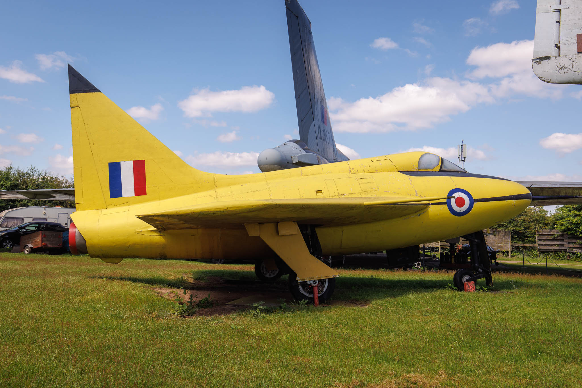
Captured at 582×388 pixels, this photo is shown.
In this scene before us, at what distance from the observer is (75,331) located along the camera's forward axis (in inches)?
210

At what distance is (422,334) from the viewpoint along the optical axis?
5469 millimetres

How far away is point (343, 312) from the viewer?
6875mm

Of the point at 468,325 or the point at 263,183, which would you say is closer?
the point at 468,325

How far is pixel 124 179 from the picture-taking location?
895 cm

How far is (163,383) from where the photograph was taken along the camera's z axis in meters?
3.64

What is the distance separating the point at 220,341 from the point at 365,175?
5.45m

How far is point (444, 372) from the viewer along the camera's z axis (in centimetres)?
406

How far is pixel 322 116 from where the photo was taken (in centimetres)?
1867

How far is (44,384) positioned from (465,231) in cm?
889

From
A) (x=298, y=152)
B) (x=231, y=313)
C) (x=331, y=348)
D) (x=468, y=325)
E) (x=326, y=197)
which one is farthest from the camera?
(x=298, y=152)

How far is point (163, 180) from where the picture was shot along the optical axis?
8906mm

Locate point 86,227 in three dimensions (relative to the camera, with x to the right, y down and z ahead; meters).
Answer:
(-4.75, 0.78, 8.53)

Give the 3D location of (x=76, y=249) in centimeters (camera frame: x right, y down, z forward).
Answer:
(-499, 129, 855)

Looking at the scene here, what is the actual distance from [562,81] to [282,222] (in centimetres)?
528

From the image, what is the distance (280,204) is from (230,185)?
286 cm

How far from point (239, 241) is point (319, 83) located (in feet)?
40.5

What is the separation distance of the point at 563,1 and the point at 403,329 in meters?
4.71

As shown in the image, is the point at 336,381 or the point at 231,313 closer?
the point at 336,381

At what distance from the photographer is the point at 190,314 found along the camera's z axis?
695cm

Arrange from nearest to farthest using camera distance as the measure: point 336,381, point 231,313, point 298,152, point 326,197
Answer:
point 336,381 < point 231,313 < point 326,197 < point 298,152

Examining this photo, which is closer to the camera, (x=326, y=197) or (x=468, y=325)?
(x=468, y=325)

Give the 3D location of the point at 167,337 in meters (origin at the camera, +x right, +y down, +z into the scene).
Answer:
(-1.76, 2.04, 5.22)
